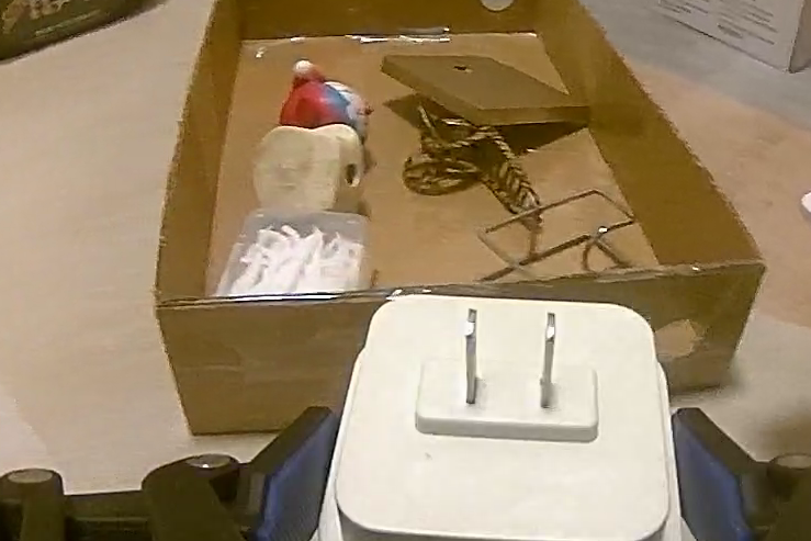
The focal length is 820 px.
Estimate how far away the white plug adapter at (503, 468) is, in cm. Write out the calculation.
True size ≈ 5.4 cm
Edge pixels: (332, 458), (676, 480)
Size in pixels = √((676 − 332)² + (480 − 458)²) = 345 px
Depth = focal length × true size / size in pixels = 820 × 5.4 / 345 = 12.8 cm
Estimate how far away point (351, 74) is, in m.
0.495
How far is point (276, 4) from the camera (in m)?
0.512
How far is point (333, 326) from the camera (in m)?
0.255
